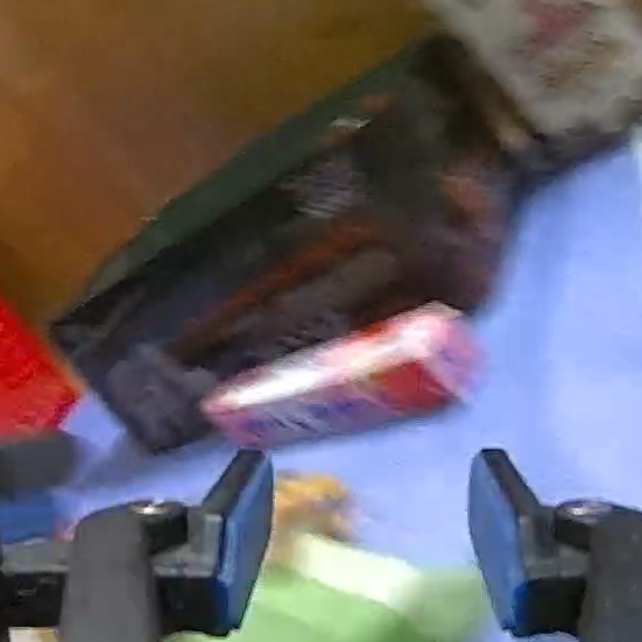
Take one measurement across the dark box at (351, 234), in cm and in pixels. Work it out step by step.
Real size ≈ 22.8 cm
Endpoints: (100, 395), (508, 134)
Size in the image = √((508 - 100)² + (395 - 134)²) = 484 px
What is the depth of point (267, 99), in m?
0.52
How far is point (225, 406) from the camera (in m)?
0.34
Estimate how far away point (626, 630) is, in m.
0.07
